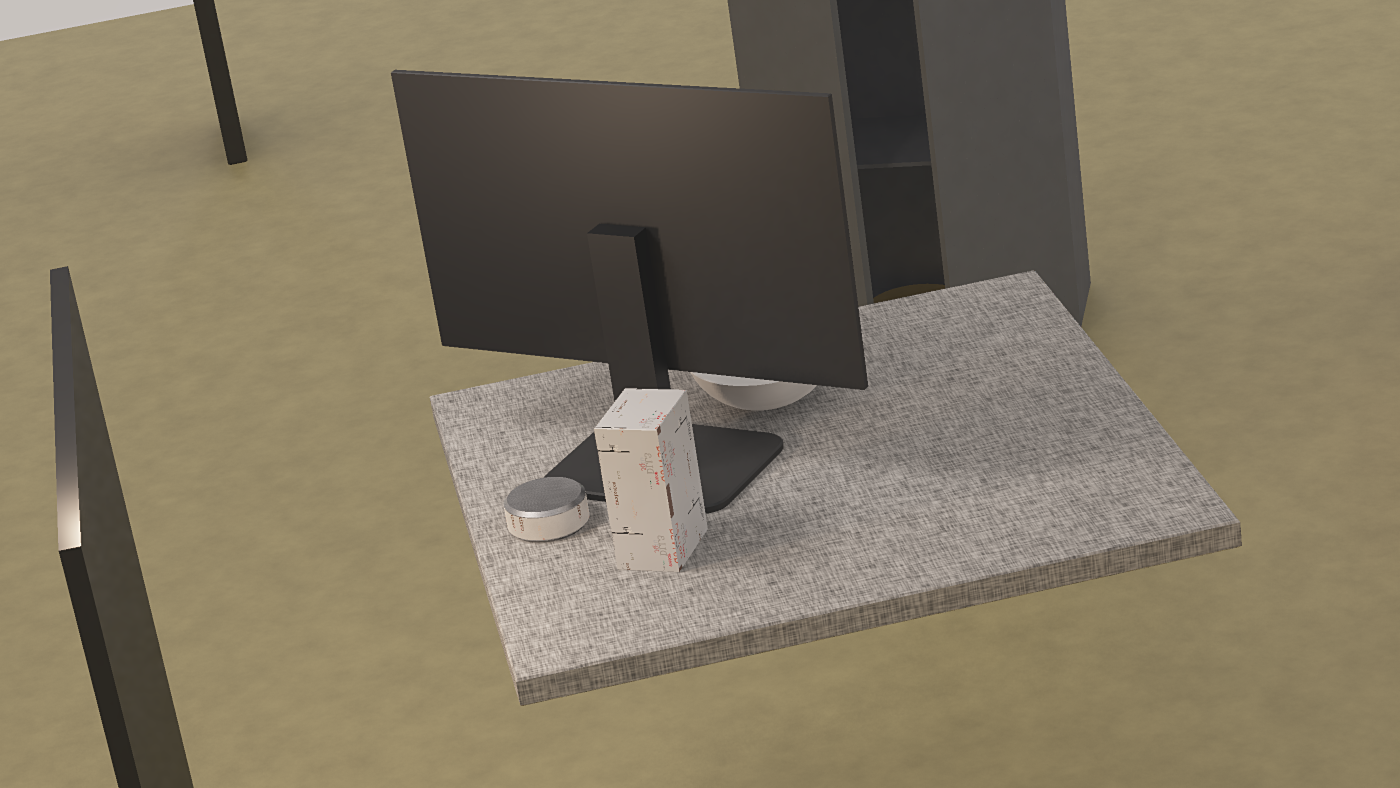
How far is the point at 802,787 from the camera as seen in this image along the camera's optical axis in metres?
4.08

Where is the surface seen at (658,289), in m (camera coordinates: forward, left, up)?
(3.195, 0.042, 0.106)

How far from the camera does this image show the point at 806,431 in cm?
333.4

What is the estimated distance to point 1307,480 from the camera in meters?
4.64

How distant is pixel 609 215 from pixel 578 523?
31.4cm

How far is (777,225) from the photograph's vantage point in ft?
10.14

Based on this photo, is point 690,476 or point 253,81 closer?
point 690,476

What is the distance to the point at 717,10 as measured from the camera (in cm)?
700.2

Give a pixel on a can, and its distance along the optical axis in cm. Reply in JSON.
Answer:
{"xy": [546, 509], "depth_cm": 317.4}

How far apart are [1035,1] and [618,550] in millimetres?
2073

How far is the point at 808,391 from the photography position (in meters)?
3.38

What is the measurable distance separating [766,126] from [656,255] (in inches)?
8.24

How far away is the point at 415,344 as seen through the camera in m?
5.55

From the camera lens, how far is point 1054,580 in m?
3.02

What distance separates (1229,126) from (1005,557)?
3.09 meters

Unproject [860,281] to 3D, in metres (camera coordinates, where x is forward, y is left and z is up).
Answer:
(5.063, -0.259, 0.181)

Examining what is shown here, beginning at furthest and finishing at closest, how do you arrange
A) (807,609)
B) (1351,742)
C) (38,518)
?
(38,518), (1351,742), (807,609)

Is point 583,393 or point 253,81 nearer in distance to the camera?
point 583,393
